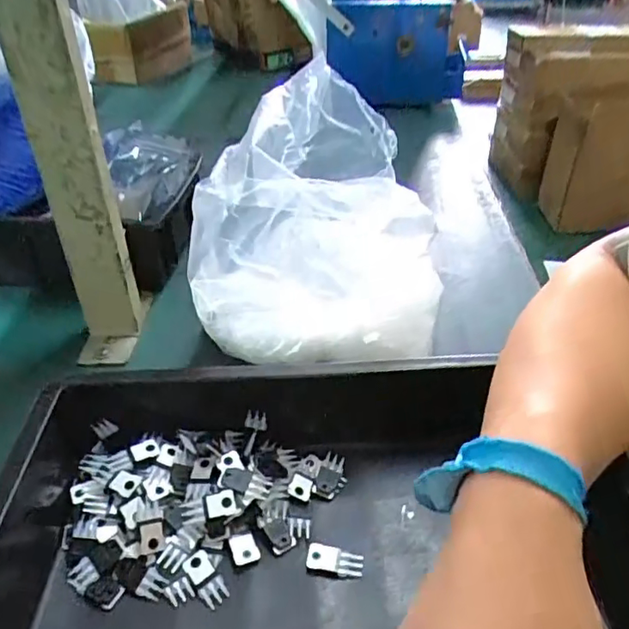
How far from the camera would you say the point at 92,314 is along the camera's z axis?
0.561 m

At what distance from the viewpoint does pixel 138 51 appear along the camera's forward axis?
118.6 centimetres

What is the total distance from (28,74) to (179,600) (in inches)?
14.83

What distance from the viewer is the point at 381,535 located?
37.6cm

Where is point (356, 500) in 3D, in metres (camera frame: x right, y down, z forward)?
(0.029, 0.129, 0.400)

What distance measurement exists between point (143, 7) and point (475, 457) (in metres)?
1.336

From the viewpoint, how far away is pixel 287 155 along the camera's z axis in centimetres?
42.0

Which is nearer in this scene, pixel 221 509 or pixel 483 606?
pixel 483 606

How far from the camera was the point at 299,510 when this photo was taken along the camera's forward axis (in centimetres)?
38.6

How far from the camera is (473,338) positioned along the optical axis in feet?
1.933

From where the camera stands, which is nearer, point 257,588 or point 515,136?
point 257,588

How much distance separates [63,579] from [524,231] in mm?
2455

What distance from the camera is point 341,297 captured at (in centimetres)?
46.0

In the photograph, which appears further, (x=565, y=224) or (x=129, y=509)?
(x=565, y=224)

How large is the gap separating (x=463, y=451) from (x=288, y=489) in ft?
0.467

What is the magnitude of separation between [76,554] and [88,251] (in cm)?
26.9

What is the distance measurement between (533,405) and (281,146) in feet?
0.853

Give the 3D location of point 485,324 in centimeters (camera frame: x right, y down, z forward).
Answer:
(18.1, 1.0, 61.2)

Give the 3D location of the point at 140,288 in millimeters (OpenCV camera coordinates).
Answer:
(-185, -28, 612)

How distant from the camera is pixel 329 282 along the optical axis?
17.69 inches

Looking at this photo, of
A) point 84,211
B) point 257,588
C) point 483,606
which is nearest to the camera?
point 483,606

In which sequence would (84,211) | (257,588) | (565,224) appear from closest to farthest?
(257,588), (84,211), (565,224)

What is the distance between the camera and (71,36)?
1.391 ft
